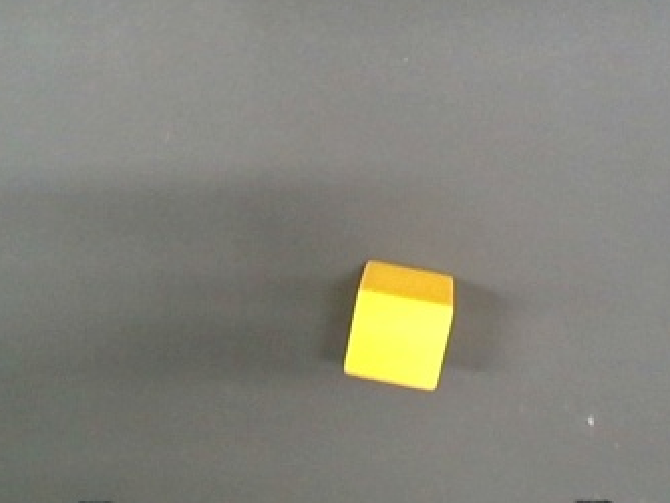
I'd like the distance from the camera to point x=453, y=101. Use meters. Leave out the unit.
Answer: 0.416
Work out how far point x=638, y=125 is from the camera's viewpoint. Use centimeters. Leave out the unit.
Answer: 40.6
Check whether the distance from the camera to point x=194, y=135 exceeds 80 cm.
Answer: no
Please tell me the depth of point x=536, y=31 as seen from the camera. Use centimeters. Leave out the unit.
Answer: 40.0
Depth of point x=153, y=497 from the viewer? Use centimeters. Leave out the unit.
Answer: 51.1
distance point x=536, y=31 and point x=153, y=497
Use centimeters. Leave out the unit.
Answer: 37.0
